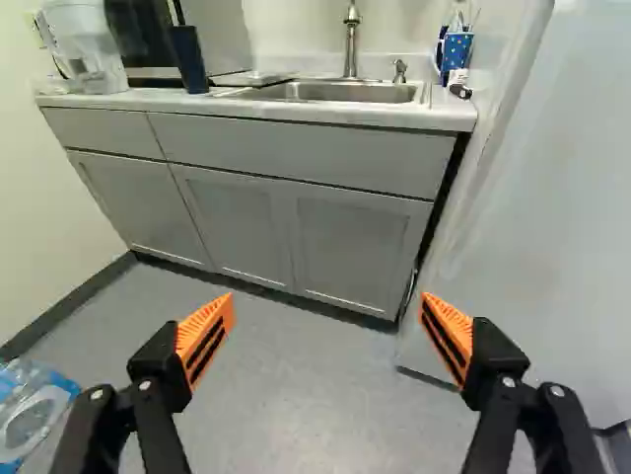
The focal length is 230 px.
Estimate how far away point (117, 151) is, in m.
0.887
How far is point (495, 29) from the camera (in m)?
0.481
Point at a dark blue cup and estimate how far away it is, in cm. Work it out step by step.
Position in the image: (191, 61)
Opposite edges: (176, 62), (201, 56)
Apparent size = sqrt((201 - 176)^2 + (62 - 56)^2) = 26 px
True size ≈ 7.5 cm
Depth = focal length * true size / apparent size = 230 * 7.5 / 26 = 66.3 cm
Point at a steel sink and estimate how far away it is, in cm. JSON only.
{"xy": [340, 93], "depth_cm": 94.2}
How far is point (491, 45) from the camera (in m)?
0.484
